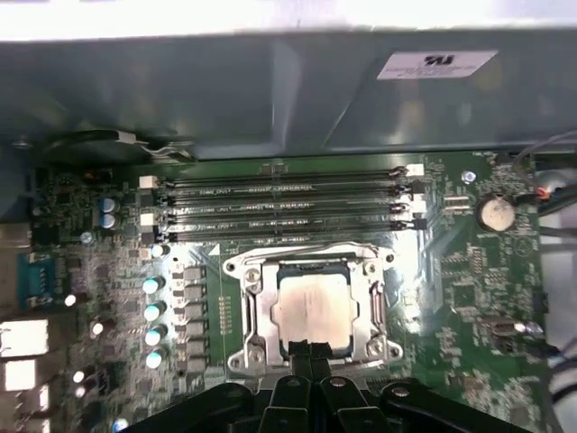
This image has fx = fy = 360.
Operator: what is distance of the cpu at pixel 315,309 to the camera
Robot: 206 millimeters
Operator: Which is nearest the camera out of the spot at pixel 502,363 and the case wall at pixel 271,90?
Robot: The case wall at pixel 271,90
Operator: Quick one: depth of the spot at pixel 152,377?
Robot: 209 millimeters
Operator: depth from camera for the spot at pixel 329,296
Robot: 207 millimeters
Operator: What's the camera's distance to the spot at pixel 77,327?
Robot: 207 millimeters
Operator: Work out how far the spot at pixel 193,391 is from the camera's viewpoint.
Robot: 210 millimeters
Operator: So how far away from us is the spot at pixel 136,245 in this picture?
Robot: 211 millimeters
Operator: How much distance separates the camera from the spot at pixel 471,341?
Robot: 218 millimeters
